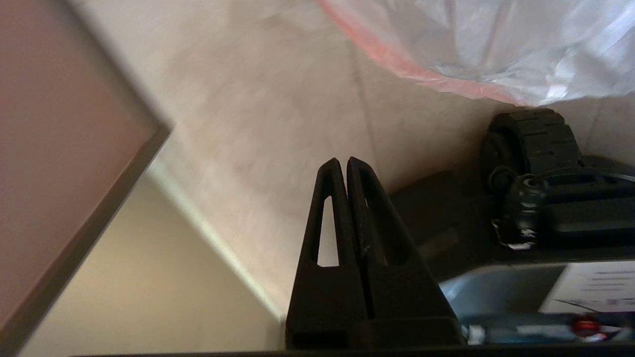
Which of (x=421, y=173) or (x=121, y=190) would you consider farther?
(x=421, y=173)

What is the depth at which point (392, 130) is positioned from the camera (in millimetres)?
475

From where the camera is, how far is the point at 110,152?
0.41 m

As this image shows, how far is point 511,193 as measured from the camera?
0.896 feet

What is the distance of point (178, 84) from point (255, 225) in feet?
0.96

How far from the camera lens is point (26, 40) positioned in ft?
1.15

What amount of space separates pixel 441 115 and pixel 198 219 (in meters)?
0.46

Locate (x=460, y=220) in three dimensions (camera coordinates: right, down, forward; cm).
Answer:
(13.6, 3.6, 30.7)

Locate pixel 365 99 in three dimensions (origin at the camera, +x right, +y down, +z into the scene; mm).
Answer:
(68, -114, 443)

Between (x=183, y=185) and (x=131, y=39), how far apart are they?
0.24m

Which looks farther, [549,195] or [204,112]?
[204,112]

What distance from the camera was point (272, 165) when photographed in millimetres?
529

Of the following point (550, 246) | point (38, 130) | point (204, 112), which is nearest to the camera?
point (550, 246)

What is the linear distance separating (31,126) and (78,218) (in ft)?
0.36

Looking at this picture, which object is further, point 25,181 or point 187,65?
point 187,65

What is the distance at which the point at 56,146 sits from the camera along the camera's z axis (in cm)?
36.3

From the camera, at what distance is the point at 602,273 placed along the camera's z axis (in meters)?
0.26

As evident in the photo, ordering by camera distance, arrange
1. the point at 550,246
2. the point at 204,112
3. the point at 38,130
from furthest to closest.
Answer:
the point at 204,112 → the point at 38,130 → the point at 550,246

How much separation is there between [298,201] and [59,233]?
0.34 m

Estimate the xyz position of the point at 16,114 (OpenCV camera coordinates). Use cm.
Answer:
(-30.8, -7.1, 33.5)

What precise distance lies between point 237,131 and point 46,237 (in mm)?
259

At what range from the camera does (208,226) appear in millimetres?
636

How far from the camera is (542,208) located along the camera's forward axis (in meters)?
0.27
